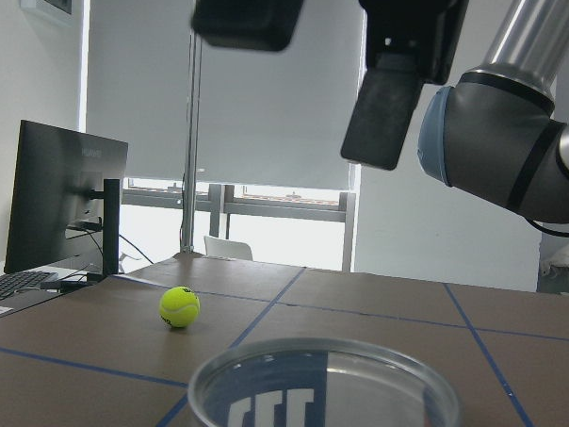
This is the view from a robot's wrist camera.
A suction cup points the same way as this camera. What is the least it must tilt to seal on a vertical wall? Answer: 5°.
